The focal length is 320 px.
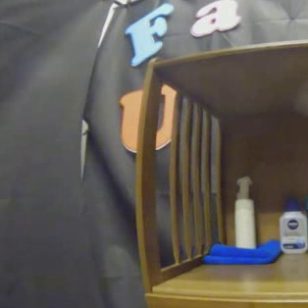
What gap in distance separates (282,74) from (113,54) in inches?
45.12

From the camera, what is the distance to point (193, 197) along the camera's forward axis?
2.043ft

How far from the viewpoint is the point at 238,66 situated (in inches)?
19.11

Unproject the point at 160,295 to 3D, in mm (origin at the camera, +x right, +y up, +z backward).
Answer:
(-9, -218, -411)

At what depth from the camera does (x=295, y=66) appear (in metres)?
0.454

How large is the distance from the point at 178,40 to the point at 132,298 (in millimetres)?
1199

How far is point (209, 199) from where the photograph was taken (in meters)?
0.665

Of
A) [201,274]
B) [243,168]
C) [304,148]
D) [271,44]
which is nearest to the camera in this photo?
[271,44]

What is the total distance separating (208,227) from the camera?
0.650 metres

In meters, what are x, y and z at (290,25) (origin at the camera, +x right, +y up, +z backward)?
(0.451, 0.595, -1.079)

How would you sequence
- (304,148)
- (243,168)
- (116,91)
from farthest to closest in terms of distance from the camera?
(116,91)
(243,168)
(304,148)

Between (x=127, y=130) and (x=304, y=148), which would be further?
(x=127, y=130)

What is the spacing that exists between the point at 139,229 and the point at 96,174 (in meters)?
0.912

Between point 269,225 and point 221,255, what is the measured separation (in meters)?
0.175

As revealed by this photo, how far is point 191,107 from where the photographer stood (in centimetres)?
64.1

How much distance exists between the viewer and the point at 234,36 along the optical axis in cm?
117.6

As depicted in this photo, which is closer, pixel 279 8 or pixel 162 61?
pixel 162 61

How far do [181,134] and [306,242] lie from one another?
0.369 meters

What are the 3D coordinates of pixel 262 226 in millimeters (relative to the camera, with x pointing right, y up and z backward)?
(248, -191, -678)

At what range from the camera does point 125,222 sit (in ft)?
4.135

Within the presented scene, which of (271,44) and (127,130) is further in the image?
(127,130)

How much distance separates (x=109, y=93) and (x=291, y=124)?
90.9 centimetres

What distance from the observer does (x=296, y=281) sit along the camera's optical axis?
37.7cm
